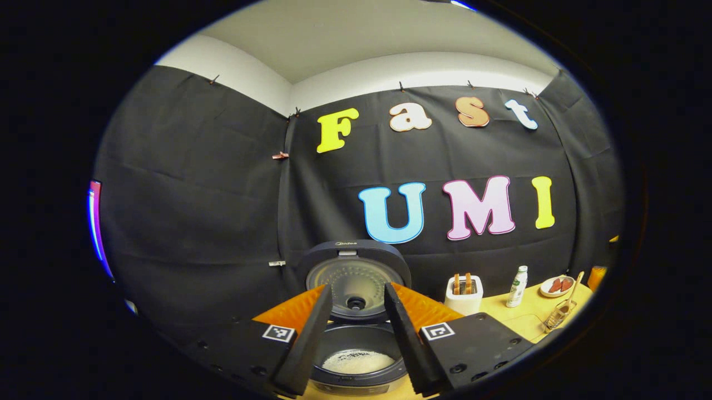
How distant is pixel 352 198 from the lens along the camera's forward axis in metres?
0.919

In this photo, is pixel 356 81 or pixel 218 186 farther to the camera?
pixel 356 81

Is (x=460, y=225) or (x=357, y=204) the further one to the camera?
(x=357, y=204)

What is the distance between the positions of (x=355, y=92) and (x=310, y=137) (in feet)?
1.720

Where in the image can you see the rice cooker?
[356, 373]

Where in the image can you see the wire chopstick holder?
[557,316]

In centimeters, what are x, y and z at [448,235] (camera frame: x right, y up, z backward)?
(42.5, -17.4, -72.7)

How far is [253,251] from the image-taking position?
795 mm

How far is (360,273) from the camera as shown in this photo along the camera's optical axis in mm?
341

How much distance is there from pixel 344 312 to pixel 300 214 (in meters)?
0.761

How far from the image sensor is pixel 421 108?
86.6cm

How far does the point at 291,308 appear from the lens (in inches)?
3.93

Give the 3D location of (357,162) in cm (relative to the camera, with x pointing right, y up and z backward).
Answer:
(0.9, 24.6, -95.1)

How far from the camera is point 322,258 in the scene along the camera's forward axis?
320 mm

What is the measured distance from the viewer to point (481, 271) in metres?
0.622

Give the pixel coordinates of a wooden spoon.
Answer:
(573, 286)

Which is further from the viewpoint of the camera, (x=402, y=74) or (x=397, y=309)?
(x=402, y=74)

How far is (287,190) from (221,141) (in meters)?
0.548

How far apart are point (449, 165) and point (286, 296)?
1.263 metres

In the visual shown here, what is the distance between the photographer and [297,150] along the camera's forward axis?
1.123 metres
